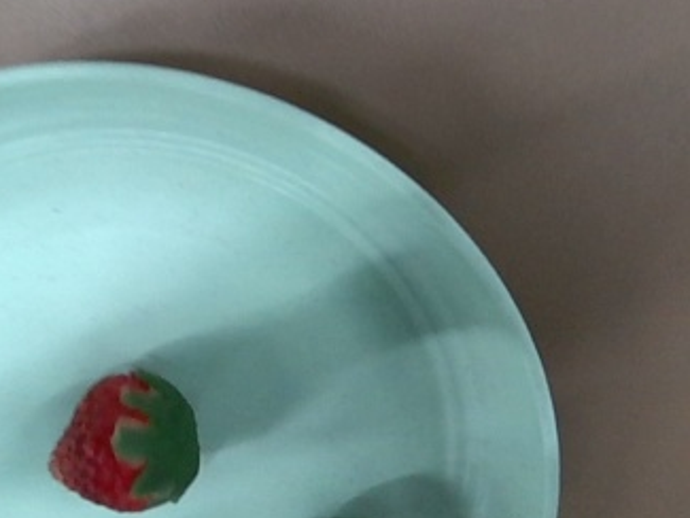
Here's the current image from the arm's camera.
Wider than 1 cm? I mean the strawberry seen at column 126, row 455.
Yep.
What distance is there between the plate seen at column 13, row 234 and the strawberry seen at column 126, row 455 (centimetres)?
5.5 cm.
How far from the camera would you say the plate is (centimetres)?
18.5 cm.
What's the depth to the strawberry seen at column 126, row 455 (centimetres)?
17.8 cm.
